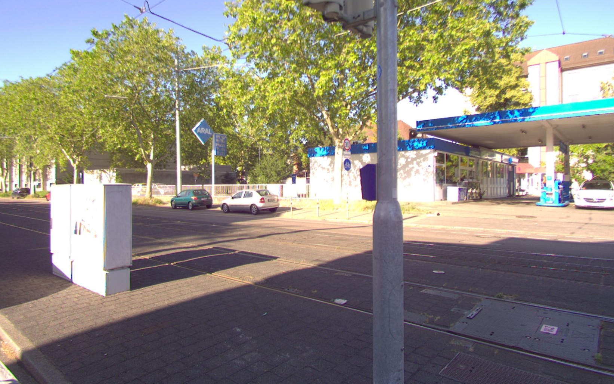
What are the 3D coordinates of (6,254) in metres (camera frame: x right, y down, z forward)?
(-6.32, 1.27, 7.56)

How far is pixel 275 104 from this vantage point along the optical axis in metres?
19.4

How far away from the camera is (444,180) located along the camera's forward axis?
2538cm

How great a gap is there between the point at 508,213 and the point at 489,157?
17.3m

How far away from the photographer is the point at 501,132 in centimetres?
2469

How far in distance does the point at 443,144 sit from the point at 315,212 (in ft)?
32.1

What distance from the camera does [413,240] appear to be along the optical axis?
9.54 meters

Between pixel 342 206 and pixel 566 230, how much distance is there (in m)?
10.7

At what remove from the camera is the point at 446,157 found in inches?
978

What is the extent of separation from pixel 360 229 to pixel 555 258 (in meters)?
6.67

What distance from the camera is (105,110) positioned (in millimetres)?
27505

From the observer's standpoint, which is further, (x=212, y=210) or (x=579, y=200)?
(x=212, y=210)

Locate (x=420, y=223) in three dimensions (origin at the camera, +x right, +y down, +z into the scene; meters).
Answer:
(4.67, 1.24, 15.65)

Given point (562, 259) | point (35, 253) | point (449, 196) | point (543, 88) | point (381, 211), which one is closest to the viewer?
point (562, 259)

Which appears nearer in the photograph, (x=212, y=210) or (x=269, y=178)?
(x=212, y=210)

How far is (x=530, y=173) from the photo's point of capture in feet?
164

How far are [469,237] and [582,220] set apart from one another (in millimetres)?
7472

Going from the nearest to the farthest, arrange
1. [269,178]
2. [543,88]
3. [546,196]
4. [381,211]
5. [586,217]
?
1. [586,217]
2. [381,211]
3. [269,178]
4. [546,196]
5. [543,88]

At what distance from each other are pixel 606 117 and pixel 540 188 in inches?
1277

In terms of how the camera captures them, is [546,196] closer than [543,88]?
Yes

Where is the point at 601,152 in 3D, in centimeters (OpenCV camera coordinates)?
(3123, -408, 4123)

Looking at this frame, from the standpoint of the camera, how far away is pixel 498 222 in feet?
49.2

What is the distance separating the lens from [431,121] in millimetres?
22898
